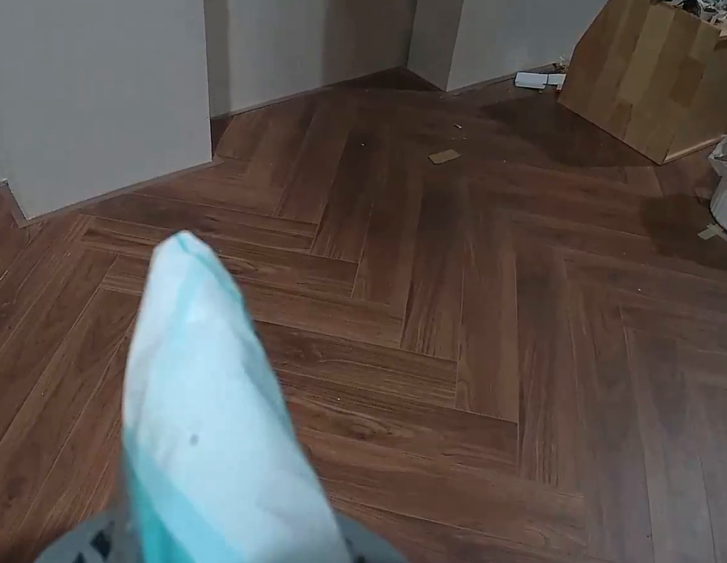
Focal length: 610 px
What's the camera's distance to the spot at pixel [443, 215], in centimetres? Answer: 146.1
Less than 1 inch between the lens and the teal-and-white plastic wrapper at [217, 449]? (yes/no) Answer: No
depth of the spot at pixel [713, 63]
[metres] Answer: 1.573
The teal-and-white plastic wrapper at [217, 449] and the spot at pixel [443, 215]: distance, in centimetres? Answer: 140.7
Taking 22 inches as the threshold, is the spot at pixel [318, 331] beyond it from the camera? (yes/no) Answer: Yes
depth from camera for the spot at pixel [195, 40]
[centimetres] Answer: 131.6
